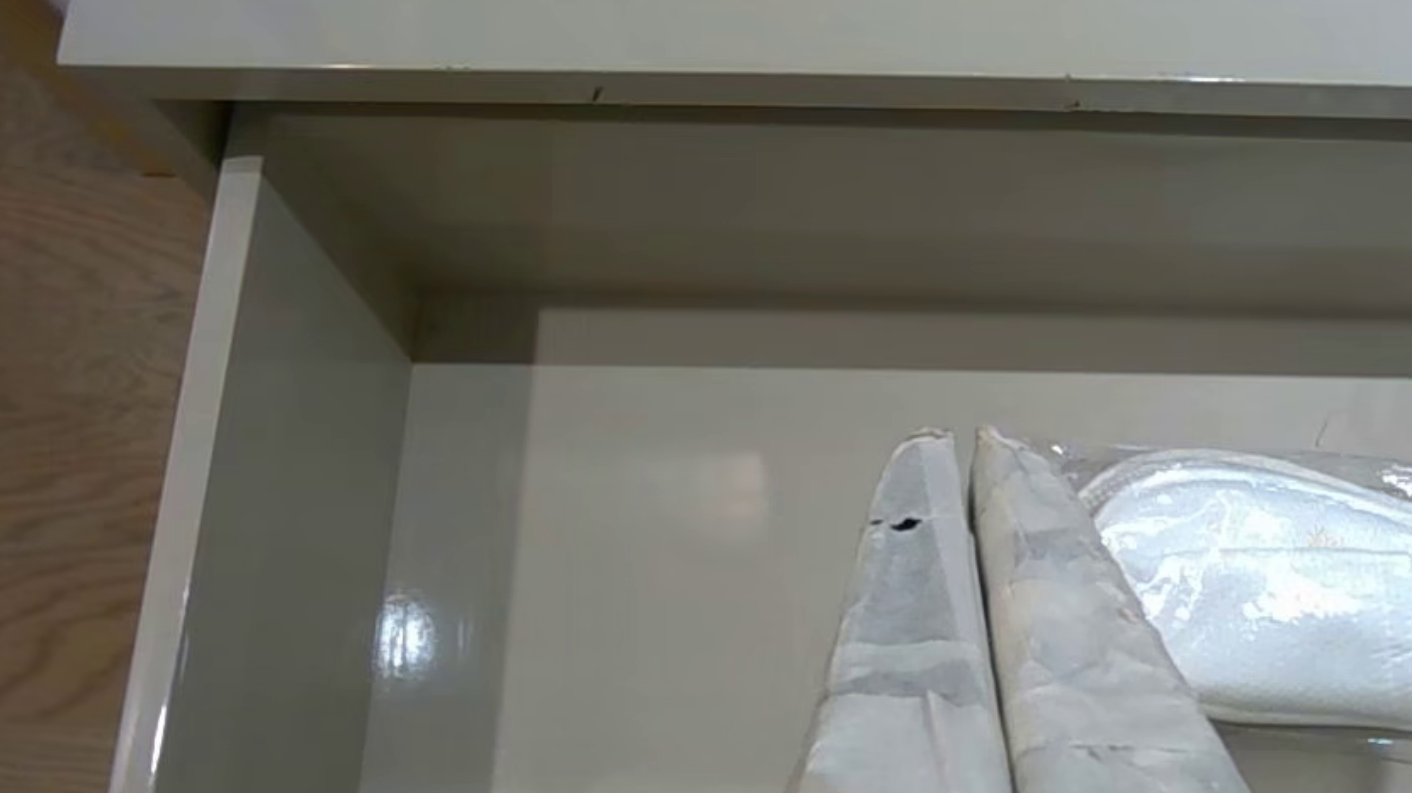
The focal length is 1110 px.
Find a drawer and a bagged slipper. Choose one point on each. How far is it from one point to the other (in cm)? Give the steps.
Drawer: pixel (593, 610), depth ≈ 53.0 cm
Bagged slipper: pixel (1373, 601), depth ≈ 49.2 cm
Gap in the image plane ≈ 35.7 cm
Depth gap = 53.0 - 49.2 = 3.8 cm
Straight-line distance = √(gap in the image plane² + depth gap²) = √(35.7² + 3.8²) = 35.9 cm
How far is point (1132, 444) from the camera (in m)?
0.555
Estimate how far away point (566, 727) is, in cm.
51.6
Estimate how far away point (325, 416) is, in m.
0.466
